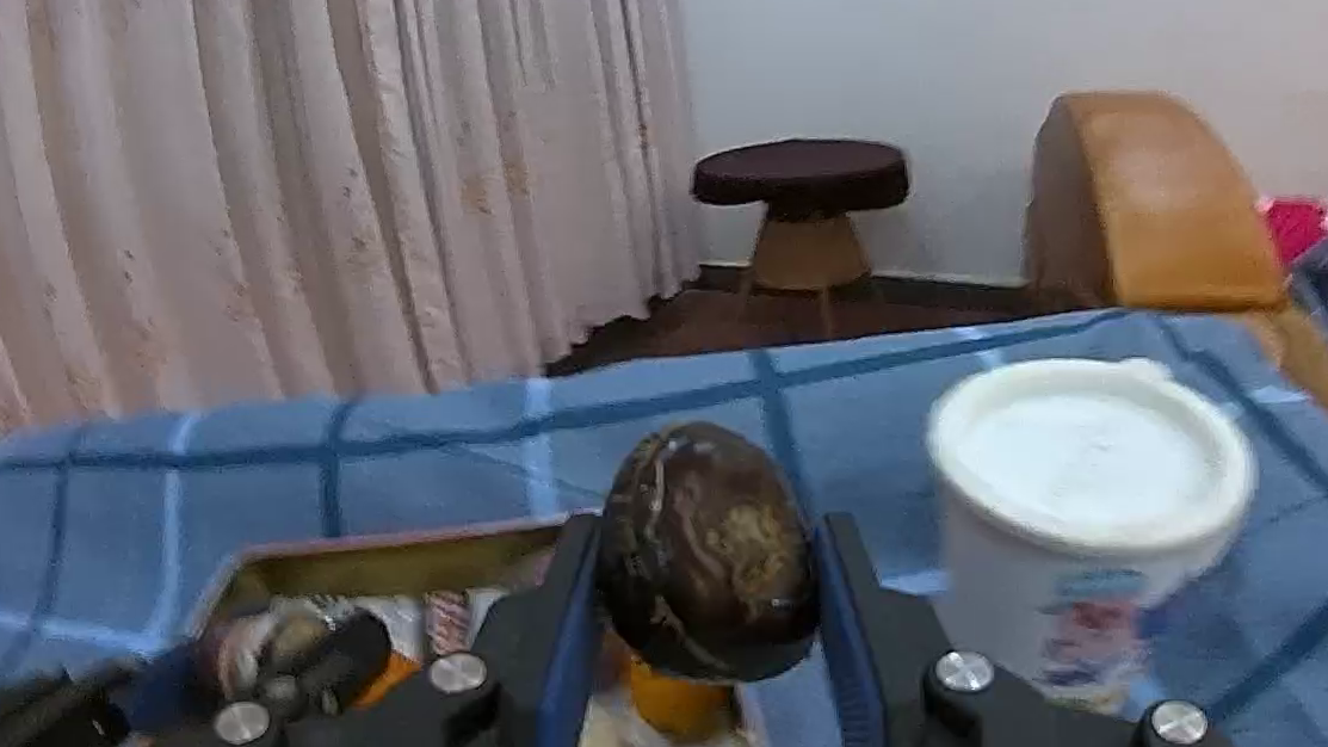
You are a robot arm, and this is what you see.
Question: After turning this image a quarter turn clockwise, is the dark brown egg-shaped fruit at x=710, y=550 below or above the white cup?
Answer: Above.

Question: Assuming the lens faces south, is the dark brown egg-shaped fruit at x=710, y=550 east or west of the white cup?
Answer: East.

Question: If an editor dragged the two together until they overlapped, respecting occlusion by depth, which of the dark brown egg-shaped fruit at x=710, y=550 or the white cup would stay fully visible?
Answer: The dark brown egg-shaped fruit.

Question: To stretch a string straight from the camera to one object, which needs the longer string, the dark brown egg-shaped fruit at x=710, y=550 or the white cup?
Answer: The white cup.

